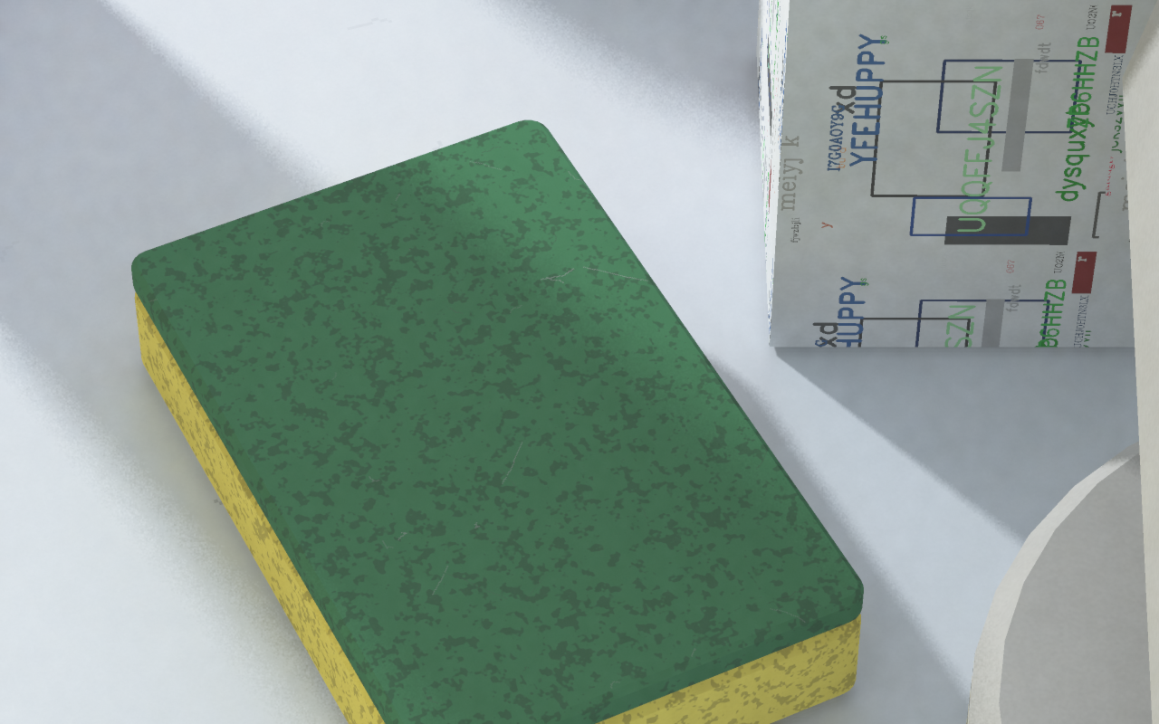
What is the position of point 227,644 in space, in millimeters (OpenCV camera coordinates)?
(-54, 44, 630)

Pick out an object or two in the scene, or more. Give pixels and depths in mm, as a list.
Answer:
- sponge (492, 455): 624 mm

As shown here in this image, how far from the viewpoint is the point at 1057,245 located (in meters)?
0.653

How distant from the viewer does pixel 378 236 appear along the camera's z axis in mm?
654

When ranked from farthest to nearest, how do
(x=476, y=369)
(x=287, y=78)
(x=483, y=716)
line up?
(x=287, y=78) → (x=476, y=369) → (x=483, y=716)

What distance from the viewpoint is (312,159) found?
700mm

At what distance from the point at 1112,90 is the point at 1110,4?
0.060 ft

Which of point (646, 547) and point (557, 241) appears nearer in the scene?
point (646, 547)

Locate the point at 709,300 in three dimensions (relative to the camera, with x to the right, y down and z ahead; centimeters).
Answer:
(2.2, -1.0, 67.9)

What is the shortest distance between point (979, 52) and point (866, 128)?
23 millimetres

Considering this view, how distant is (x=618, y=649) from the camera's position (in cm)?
59.9

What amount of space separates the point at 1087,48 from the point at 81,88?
188 millimetres

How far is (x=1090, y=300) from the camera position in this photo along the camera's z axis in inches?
26.08

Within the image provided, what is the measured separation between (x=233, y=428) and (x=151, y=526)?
0.029 meters

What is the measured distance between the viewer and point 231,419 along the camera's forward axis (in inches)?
24.74

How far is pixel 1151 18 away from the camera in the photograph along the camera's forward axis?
0.556 metres

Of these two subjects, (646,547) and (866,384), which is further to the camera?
(866,384)

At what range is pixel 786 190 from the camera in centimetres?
64.3
